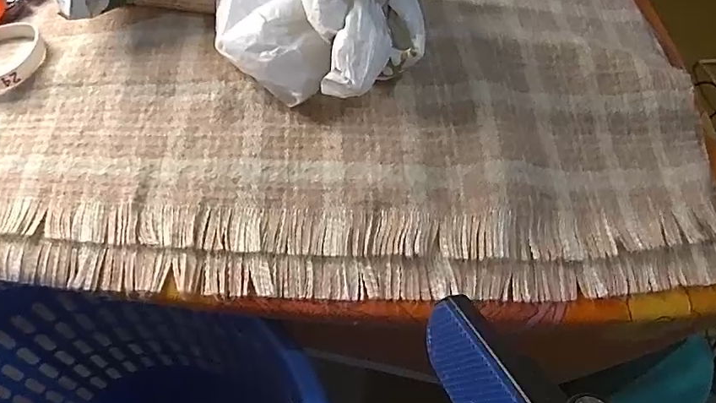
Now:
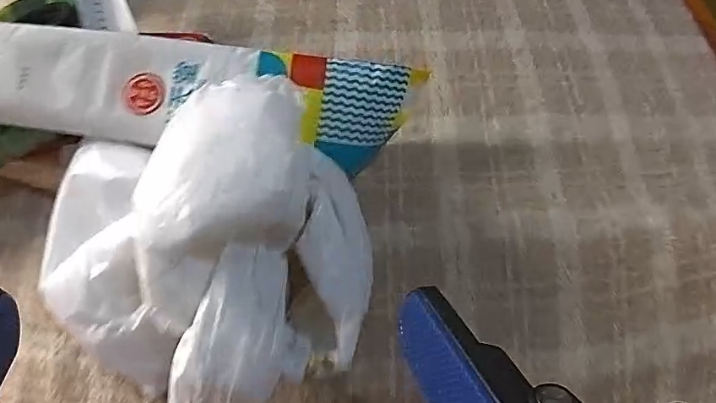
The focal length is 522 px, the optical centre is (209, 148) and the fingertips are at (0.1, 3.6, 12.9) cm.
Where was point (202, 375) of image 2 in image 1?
[354, 45]
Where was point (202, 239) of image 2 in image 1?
out of view
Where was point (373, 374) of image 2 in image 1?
[425, 95]
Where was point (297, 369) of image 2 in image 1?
[396, 58]
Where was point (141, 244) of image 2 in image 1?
out of view
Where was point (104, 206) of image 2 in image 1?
out of view
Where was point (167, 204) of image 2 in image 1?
out of view
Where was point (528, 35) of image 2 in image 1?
out of view
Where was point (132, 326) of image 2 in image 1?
[294, 47]
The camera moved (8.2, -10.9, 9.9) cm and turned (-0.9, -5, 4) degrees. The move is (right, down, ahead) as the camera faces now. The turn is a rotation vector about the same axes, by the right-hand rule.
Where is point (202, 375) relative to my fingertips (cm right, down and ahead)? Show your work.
In image 1: (354, 45)
Lens distortion: large, but it mostly cancels out here
Corrected for the turn = (354, 45) rotated by (0.9, 5, -4) degrees = (397, 22)
Parallax in y = 22 - 375 = -353 px
Pixels from centre = 22 - 148 = -126 px
Depth = (focal length * move down - pixels from centre * move ahead) / parallax = (522 * (-10.9) - (-126) * 9.9) / (-353) = (-5689.8 - (-1247.4)) / (-353) = -4442.4 / (-353) = 12.6 cm
Right of the camera ~ -0.2 cm
Down from the camera ~ 5.9 cm
Offset = (right, down, depth) - fingertips = (-0.2, 5.9, 12.6) - (0.1, 3.6, 12.9) = (-0.3, 2.3, -0.3) cm
If I closed now, would that point be between the fingertips? no
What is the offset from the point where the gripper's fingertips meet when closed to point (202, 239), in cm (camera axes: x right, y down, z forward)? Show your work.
In image 1: out of view, so can't triangulate
Depth ~ 12.4 cm
Right of the camera = (x - centre x) * depth / focal length = (202 - 209) * 12.4 / 522 = -0.2 cm
Down from the camera = (y - centre y) * depth / focal length = (239 - 148) * 12.4 / 522 = 2.2 cm
Offset = (right, down, depth) - fingertips = (-0.2, 2.2, 12.4) - (0.1, 3.6, 12.9) = (-0.3, -1.4, -0.5) cm
If I closed now, would that point be between the fingertips? maybe
